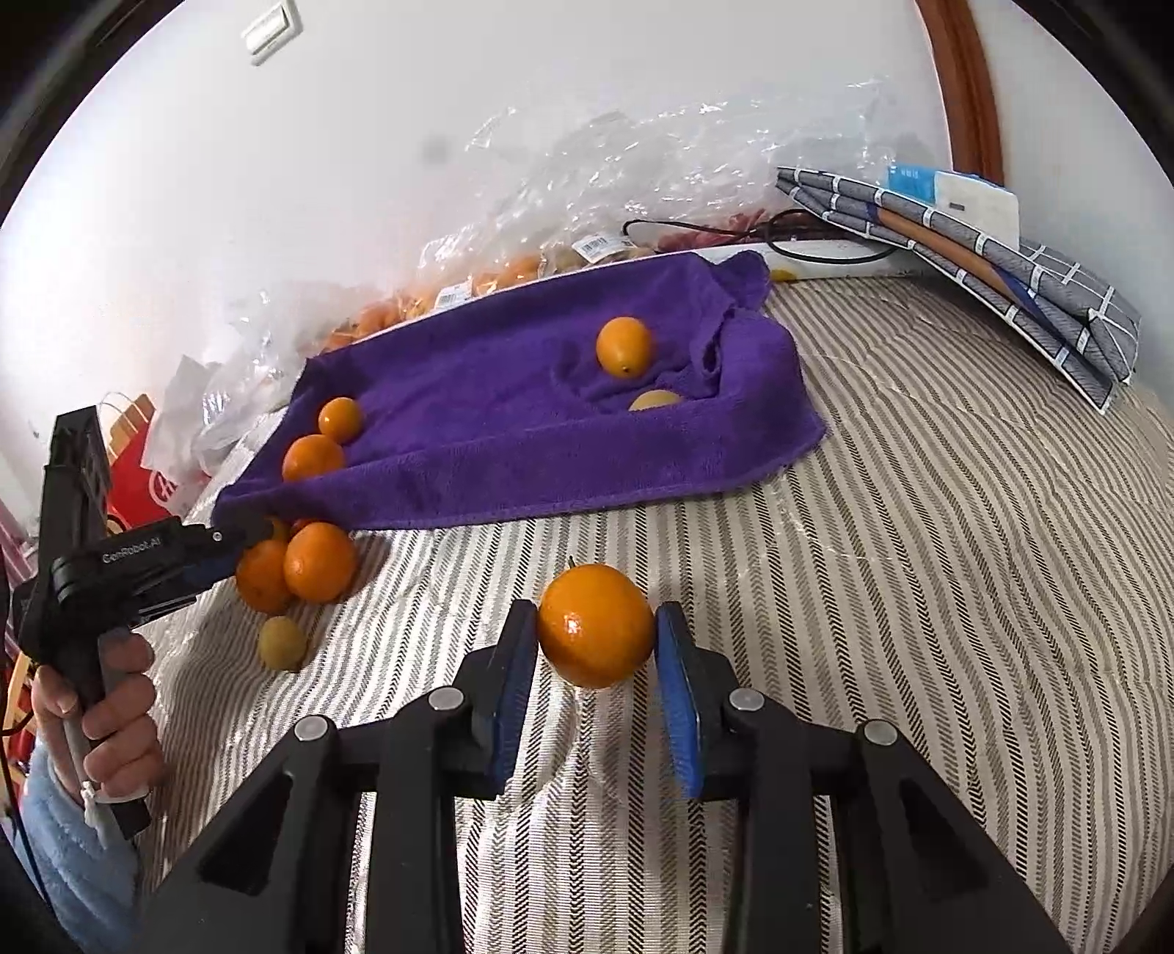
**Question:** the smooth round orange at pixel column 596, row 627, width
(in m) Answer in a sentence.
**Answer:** For the smooth round orange at pixel column 596, row 627, the width is 0.031 m.

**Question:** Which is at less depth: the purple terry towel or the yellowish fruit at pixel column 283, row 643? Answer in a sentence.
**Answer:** The nearer to the camera, of the purple terry towel and the yellowish fruit at pixel column 283, row 643, is the yellowish fruit.

